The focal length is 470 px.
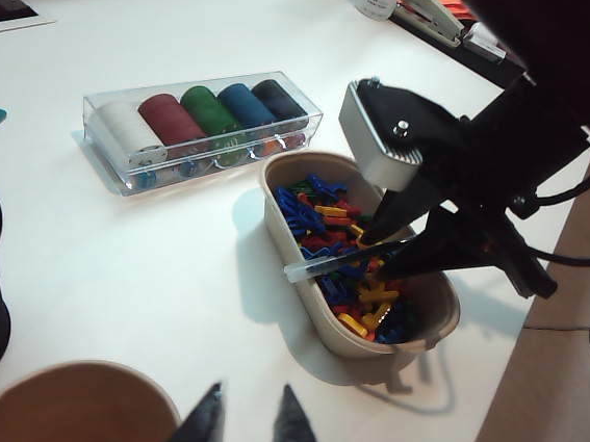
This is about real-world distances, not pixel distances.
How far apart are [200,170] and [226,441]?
0.728 ft

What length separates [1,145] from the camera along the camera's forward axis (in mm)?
366

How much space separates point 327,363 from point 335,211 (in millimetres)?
118

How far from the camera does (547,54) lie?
0.222m

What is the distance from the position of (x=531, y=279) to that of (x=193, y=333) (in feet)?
0.678

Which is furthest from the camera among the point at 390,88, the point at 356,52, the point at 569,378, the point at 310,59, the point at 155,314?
the point at 569,378

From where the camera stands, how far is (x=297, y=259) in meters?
0.328

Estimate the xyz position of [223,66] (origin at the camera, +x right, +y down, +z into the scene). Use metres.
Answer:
(-0.083, -0.180, 0.547)

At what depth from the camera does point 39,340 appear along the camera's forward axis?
0.280 m

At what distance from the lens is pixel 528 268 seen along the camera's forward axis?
0.832 ft

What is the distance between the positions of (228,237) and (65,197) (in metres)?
0.124

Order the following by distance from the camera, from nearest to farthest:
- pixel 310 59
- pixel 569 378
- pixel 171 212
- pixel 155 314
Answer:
pixel 155 314
pixel 171 212
pixel 310 59
pixel 569 378

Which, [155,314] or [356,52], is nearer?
[155,314]

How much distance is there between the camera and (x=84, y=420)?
0.216 m

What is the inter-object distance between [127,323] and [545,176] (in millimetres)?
266

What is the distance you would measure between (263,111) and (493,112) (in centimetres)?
23.2

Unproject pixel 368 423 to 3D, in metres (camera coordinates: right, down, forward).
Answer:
(0.048, 0.132, 0.311)

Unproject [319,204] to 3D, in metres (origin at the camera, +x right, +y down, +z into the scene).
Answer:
(0.021, -0.014, 0.398)

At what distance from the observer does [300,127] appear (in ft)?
1.510

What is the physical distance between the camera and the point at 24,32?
46.9cm

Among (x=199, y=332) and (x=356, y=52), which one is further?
(x=356, y=52)

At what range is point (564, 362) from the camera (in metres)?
1.532
